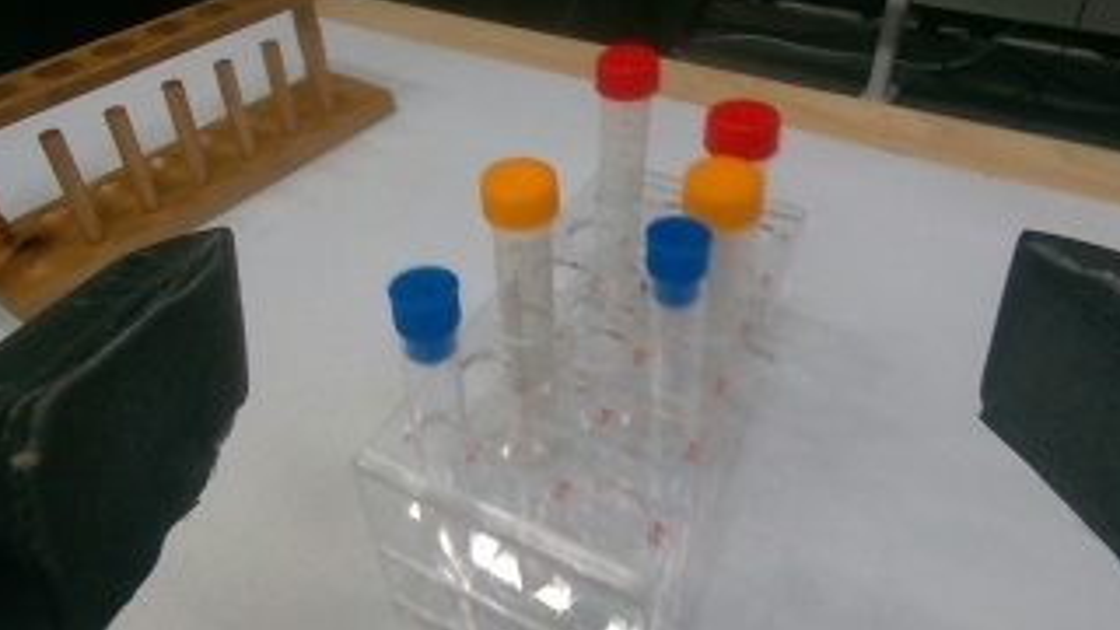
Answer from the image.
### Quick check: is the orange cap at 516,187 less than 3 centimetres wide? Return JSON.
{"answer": true}

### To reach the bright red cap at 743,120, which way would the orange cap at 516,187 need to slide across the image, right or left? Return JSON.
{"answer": "right"}

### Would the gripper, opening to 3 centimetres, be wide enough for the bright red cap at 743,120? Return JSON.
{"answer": true}

